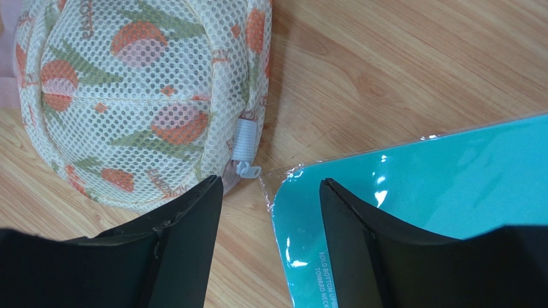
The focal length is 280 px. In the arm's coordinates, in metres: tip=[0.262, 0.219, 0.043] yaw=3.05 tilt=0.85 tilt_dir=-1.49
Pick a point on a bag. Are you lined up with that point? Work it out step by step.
Bag: at (143, 69)
Spot straight below the gripper: (278, 177)
Offset right in the image ≈ -0.057 m
Offset up in the image ≈ 0.059 m
Image right, in the arm's axes = (cos(yaw), sin(yaw)) = (cos(3.05), sin(3.05)) = (-0.996, 0.091)
Image up, in the arm's axes = (-sin(yaw), cos(yaw)) = (-0.091, -0.996)
Move = offset right * image right + offset up * image up = -0.057 * (-0.996, 0.091) + 0.059 * (-0.091, -0.996) = (0.051, -0.064) m
Target = tip + move = (0.262, 0.219) + (0.051, -0.064) = (0.313, 0.155) m
Length of the move = sqrt(0.051^2 + (-0.064)^2) = 0.082 m
Lined up (within 0.02 m)? 0.082 >= 0.02, so no
